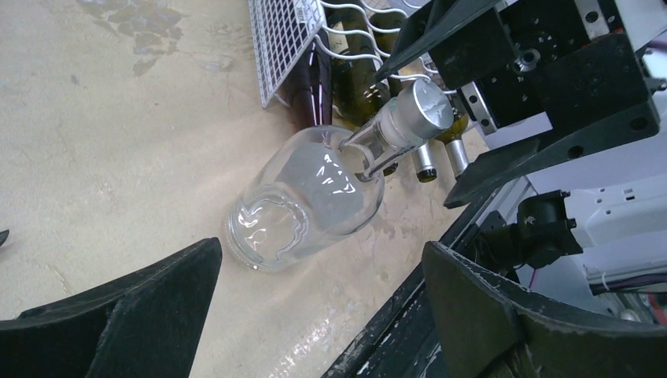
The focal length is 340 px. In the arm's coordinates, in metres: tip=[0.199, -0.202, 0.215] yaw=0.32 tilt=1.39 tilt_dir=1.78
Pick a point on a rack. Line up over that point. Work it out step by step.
Rack: pixel (288, 21)
Where the gripper would land: (205, 315)
Offset right in the picture: about 0.008 m
Offset up in the picture: about 0.297 m
Picture right, in the arm's axes = (cos(yaw), sin(yaw)) = (cos(0.32), sin(0.32)) = (0.949, 0.315)
Picture up, in the arm's axes = (-sin(yaw), cos(yaw)) = (-0.315, 0.949)
Move = offset right * picture right + offset up * picture up = 0.008 * (0.949, 0.315) + 0.297 * (-0.315, 0.949) = (-0.086, 0.284) m
Goal = tip + move = (0.199, -0.202) + (-0.086, 0.284) = (0.113, 0.082) m
Distance to move = sqrt((-0.086)^2 + 0.284^2) = 0.297 m
Already lined up (within 0.02 m)? 0.297 >= 0.02, so no
